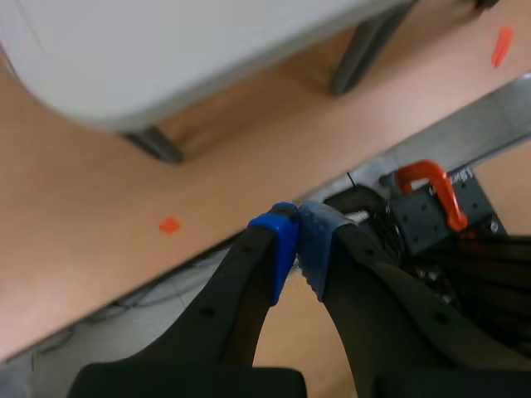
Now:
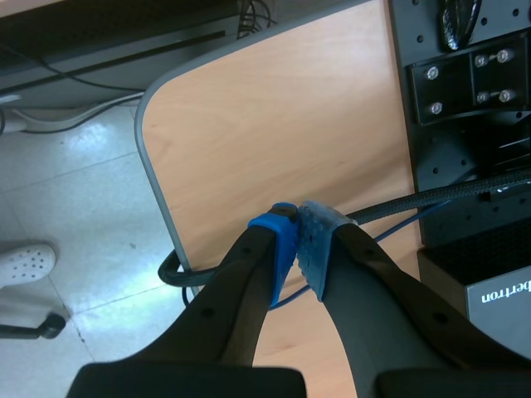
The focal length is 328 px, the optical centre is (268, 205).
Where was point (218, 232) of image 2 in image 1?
out of view
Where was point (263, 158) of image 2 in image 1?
[287, 356]
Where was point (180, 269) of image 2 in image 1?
out of view
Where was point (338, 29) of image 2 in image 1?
hidden
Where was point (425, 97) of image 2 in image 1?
hidden
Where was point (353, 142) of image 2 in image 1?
hidden
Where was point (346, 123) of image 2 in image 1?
hidden
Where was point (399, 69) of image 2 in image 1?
hidden
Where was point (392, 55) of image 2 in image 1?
hidden
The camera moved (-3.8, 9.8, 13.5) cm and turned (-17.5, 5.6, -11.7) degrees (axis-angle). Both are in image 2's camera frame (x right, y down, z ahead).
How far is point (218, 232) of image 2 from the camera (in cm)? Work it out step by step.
Match in image 1: out of view, so can't triangulate
Estimated depth ~ 31.3 cm
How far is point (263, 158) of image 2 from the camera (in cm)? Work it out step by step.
Match in image 1: (287, 356)
Lens distortion: small
With the camera's turn undone = (287, 356) rotated by (17.5, -5.6, 11.7) degrees = (236, 245)
Parallax in y = 245 - 158 = 87 px
Pixels from centre = 245 - 205 = 40 px
Depth = (focal length * move down - pixels from centre * move ahead) / parallax = (328 * 9.8 - 40 * 13.5) / 87 = (3214.4 - 540) / 87 = 2674.4 / 87 = 30.7 cm
